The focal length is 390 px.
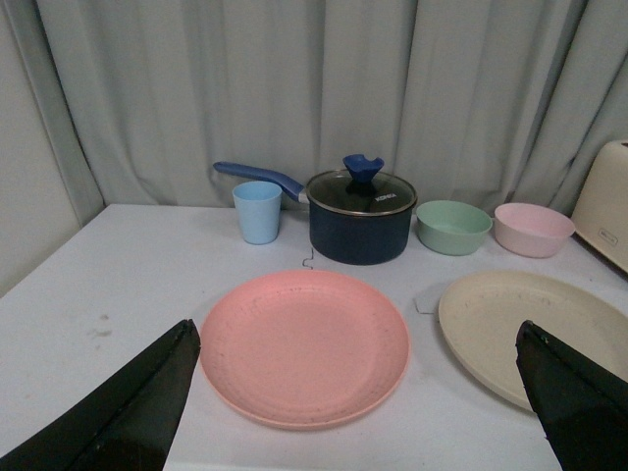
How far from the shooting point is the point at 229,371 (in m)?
0.40

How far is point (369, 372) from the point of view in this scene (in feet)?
1.32

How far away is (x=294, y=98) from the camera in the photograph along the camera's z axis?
61.1 centimetres

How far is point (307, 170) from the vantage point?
2.236 ft

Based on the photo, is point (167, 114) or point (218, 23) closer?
point (218, 23)

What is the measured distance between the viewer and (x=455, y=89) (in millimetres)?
578

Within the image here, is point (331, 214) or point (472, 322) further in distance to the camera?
point (331, 214)

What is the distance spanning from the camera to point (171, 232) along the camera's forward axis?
0.67m

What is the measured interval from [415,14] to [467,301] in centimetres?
39.4

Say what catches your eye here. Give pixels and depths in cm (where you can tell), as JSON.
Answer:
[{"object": "pink plate", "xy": [304, 345], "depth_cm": 44.8}, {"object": "beige plate", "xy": [511, 329]}]

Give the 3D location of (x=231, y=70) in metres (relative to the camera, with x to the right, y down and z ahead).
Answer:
(-0.124, -0.257, 0.585)

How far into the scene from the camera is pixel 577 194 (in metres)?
0.67

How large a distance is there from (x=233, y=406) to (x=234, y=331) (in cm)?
11.3

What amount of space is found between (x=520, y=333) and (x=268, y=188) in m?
0.56

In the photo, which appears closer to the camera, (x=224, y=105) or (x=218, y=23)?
(x=218, y=23)

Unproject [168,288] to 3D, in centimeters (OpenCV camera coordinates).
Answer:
(-20.0, 6.6, 53.8)

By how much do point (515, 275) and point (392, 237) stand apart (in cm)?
17.5

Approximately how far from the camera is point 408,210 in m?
0.57
